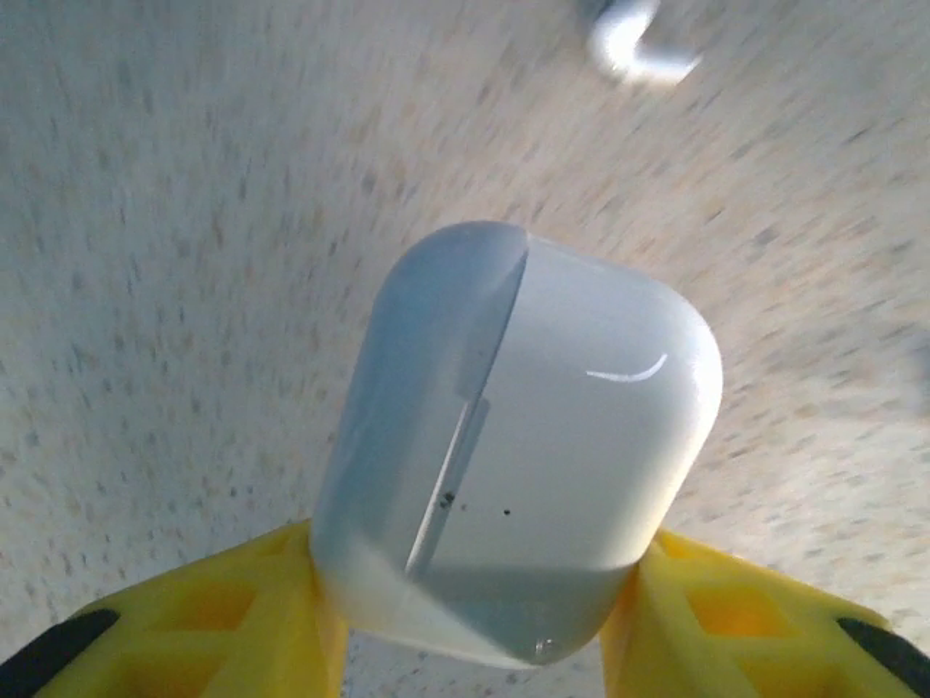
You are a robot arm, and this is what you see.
Would a 2 centimeters slot accommodate the white charging case widthwise? (Y/N)
Answer: N
what is distance of the white charging case to the camera
[centimeters]
Answer: From the lens, the white charging case is about 6.4 centimeters away.
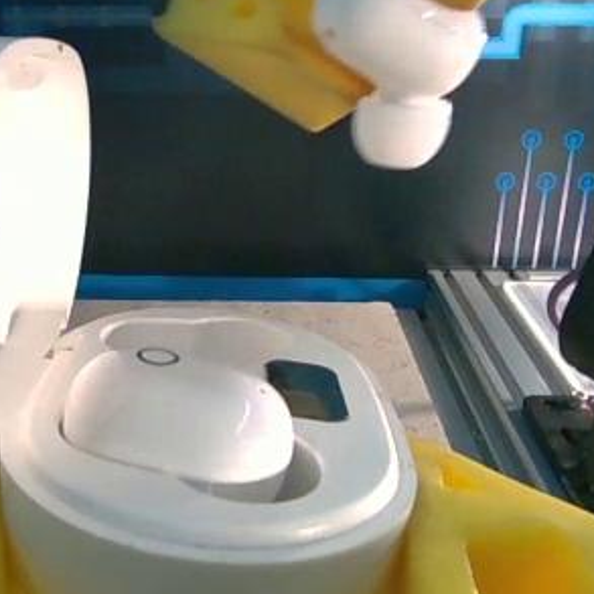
what is distance of the small white charging case to the camera
[centimeters]
Answer: From the lens, the small white charging case is about 6.8 centimeters away.
